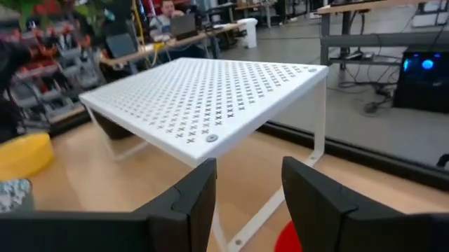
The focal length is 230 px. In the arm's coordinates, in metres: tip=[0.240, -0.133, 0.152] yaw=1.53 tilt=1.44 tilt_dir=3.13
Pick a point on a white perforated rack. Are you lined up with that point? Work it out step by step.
White perforated rack: pixel (197, 102)
Going straight down, the gripper lands: below the image
Error right in the image ≈ -0.047 m
Error up in the image ≈ 0.154 m
Image right, in the arm's axes = (cos(yaw), sin(yaw)) = (cos(1.53), sin(1.53)) = (0.041, 0.999)
Image up, in the arm's axes = (-sin(yaw), cos(yaw)) = (-0.999, 0.041)
Move = error right × image right + error up × image up = -0.047 × (0.041, 0.999) + 0.154 × (-0.999, 0.041) = (-0.156, -0.041) m
New position = tip + move = (0.240, -0.133) + (-0.156, -0.041) = (0.084, -0.174) m
Length of the move = √((-0.156)² + (-0.041)²) = 0.161 m
Lined up (within 0.02 m)? 0.161 ≥ 0.02, so no
